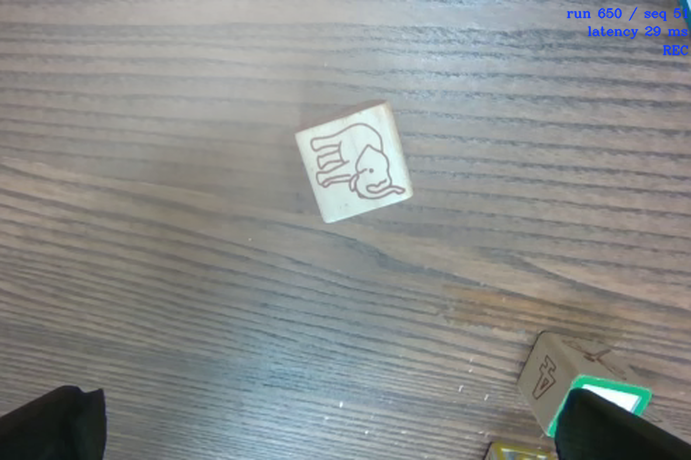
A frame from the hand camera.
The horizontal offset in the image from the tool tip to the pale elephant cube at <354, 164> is 1.3 cm to the right.
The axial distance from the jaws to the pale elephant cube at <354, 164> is 6.6 cm.
